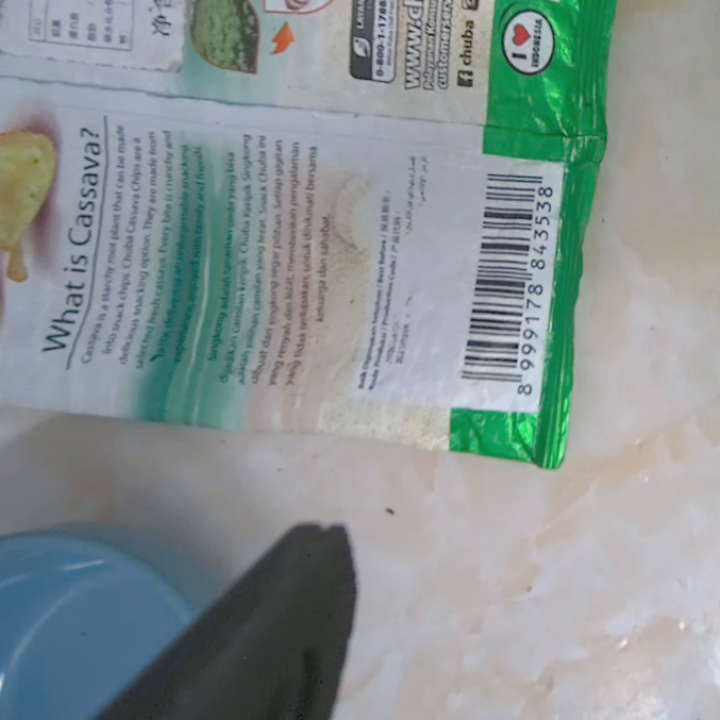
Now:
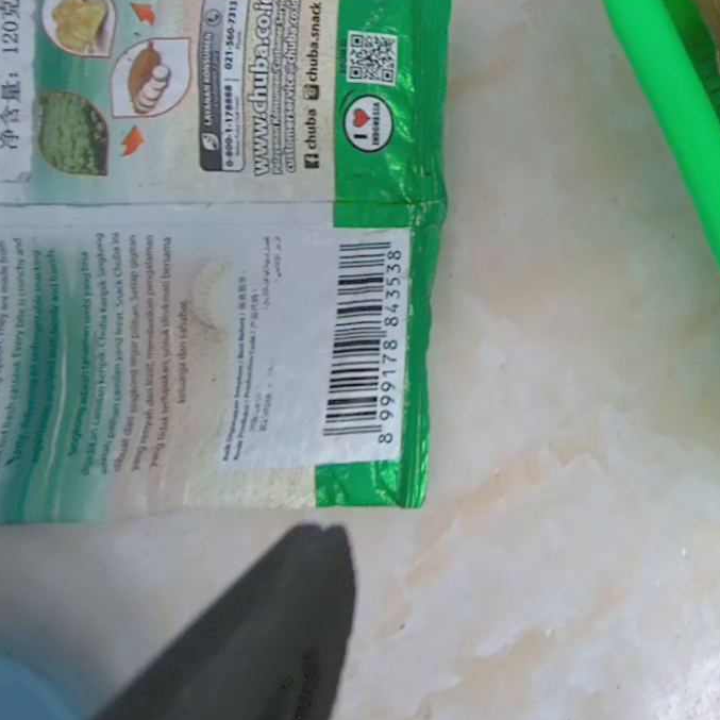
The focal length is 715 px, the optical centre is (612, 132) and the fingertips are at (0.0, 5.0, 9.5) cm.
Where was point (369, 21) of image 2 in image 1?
out of view
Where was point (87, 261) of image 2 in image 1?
[233, 162]
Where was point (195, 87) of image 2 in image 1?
out of view
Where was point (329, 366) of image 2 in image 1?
[470, 304]
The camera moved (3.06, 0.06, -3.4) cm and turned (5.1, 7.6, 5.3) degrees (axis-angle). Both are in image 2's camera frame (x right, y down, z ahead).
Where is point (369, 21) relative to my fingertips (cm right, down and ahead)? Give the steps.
Same point in image 1: out of view, so can't triangulate
Depth by eye: about 26.7 cm
Right of the camera: about -9.1 cm
Down from the camera: about -3.9 cm
From the fingertips = (right, down, depth) - fingertips = (-9.1, -3.9, 26.7) - (0.0, 5.0, 9.5) = (-9.1, -8.9, 17.2) cm
Between the fingers? no
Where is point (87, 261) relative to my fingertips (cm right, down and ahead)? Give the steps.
Same point in image 1: (233, 162)
Lens distortion: small, but non-square pixels can throw off triangulation
Depth by eye: about 25.0 cm
Right of the camera: about -18.5 cm
Down from the camera: about 4.2 cm
From the fingertips = (right, down, depth) - fingertips = (-18.5, 4.2, 25.0) - (0.0, 5.0, 9.5) = (-18.5, -0.8, 15.5) cm
Between the fingers? no
